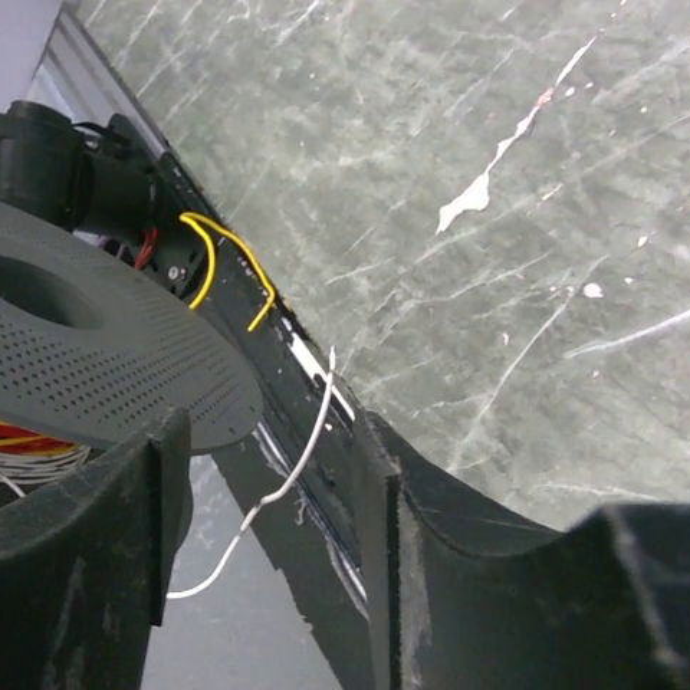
Question: What distance is the black perforated spool near (75, 370) from the robot's fingertips (cm)?
Answer: I estimate 8.1 centimetres.

